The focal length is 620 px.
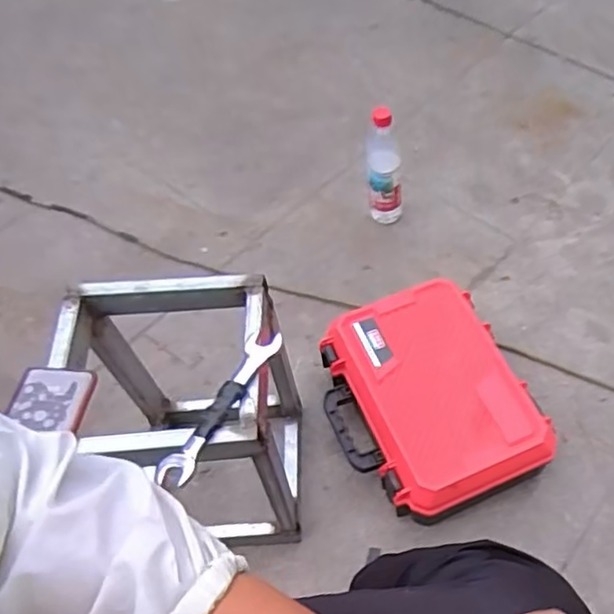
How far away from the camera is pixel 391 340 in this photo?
1.00 meters

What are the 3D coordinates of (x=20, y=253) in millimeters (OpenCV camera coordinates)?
(-543, -87, 1393)

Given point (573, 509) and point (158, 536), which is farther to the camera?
point (573, 509)

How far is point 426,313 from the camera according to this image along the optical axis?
1.02 meters

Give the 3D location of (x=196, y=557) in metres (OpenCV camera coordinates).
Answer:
(-0.053, 0.126, 0.310)

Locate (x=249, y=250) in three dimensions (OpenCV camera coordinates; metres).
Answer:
(-0.103, -0.104, 1.351)

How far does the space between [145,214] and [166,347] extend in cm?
38.8

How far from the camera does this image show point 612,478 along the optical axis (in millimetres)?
899

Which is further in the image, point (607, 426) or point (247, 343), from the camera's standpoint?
point (607, 426)

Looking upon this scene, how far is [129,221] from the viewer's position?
145.7 cm

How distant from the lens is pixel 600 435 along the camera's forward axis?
95.8cm

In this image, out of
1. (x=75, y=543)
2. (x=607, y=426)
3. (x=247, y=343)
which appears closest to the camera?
(x=75, y=543)

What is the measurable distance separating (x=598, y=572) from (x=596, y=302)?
53.7 centimetres

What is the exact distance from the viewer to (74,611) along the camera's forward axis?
11.87 inches

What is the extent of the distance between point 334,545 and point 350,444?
0.506ft

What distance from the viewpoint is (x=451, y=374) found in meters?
0.95

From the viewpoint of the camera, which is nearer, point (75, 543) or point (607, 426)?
point (75, 543)

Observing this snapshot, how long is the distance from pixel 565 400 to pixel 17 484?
2.973 ft

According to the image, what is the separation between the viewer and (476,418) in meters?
0.90

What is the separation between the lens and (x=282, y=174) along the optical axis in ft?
4.94

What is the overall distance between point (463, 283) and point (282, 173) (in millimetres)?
512

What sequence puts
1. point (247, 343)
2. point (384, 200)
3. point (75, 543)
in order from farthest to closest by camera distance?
point (384, 200) > point (247, 343) > point (75, 543)

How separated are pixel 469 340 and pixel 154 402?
1.646ft
